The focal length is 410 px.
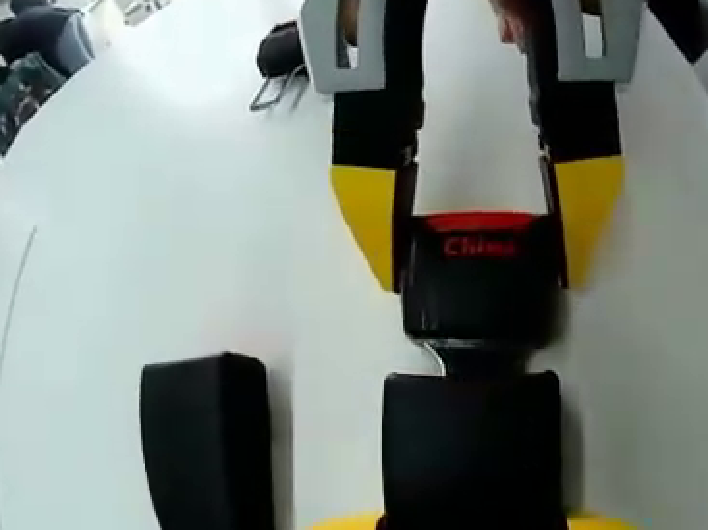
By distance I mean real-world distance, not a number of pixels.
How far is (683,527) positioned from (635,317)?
79mm

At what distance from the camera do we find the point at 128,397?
0.186 meters

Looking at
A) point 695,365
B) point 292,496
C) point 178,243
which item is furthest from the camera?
point 178,243

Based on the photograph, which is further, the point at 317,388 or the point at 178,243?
the point at 178,243

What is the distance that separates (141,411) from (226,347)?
48 millimetres

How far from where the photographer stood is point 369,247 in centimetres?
13.3

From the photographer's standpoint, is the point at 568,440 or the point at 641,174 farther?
the point at 641,174

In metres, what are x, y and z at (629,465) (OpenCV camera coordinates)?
(0.086, 0.065, 0.098)

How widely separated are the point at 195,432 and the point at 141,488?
80mm

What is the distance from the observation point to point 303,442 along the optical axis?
0.466 ft

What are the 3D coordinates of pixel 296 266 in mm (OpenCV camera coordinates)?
(-25, 1, 176)

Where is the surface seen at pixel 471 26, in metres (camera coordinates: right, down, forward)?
(0.062, -0.152, 0.218)

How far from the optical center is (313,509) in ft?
0.427

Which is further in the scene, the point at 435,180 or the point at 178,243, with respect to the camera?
the point at 178,243

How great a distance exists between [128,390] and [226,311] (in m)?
0.077

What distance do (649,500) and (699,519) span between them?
0.022 meters

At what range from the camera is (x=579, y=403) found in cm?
11.3

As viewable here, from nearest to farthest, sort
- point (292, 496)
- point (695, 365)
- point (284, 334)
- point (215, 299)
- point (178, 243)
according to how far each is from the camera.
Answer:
point (695, 365)
point (292, 496)
point (284, 334)
point (215, 299)
point (178, 243)

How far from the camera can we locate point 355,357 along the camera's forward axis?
149 millimetres

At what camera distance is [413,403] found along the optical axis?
102mm

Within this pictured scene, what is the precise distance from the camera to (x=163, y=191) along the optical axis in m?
0.244

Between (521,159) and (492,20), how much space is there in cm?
12.4

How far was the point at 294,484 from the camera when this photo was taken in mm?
136
